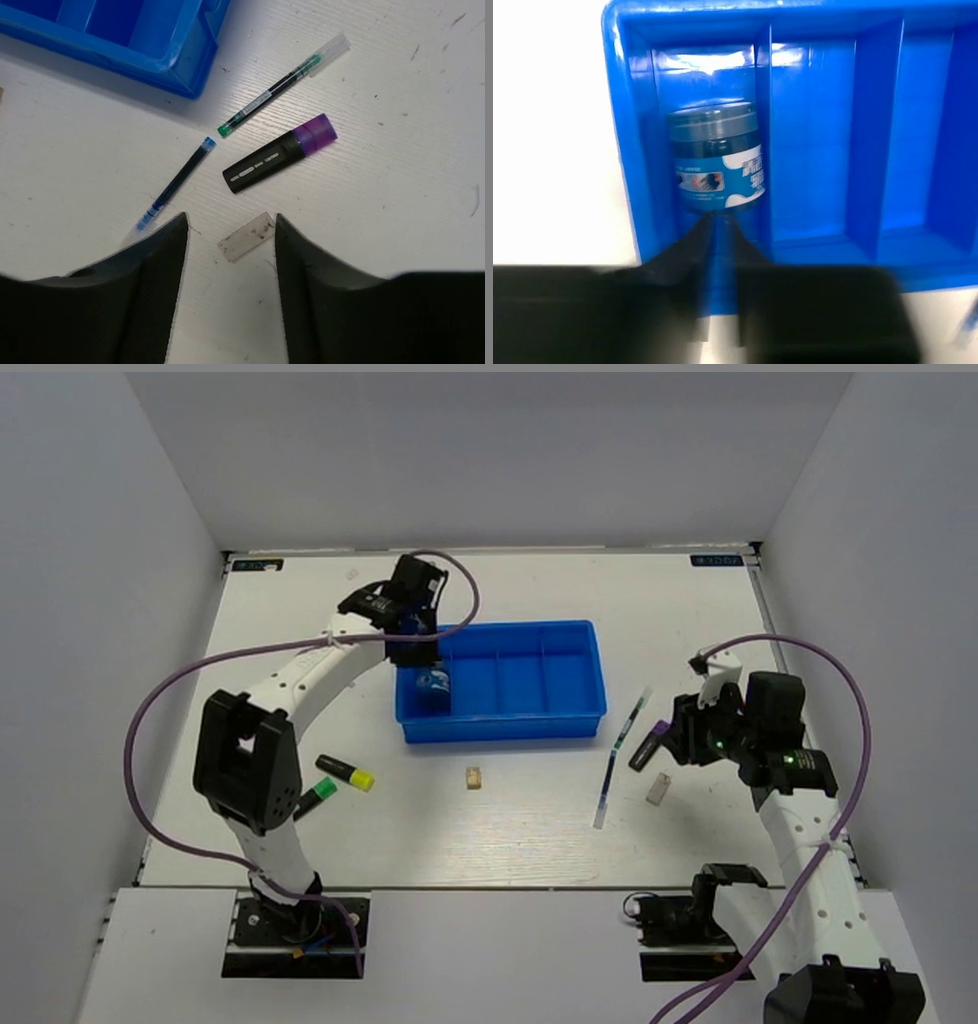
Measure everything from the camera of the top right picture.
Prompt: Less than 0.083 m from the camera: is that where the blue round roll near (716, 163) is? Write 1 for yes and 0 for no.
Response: 0

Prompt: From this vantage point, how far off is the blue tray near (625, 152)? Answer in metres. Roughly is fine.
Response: 0.17

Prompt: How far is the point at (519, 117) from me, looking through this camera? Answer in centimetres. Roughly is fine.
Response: 24

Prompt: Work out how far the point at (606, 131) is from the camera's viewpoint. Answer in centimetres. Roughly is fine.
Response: 24

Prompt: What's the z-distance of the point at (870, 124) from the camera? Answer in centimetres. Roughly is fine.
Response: 23

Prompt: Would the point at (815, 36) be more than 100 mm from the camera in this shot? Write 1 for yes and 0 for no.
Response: 1

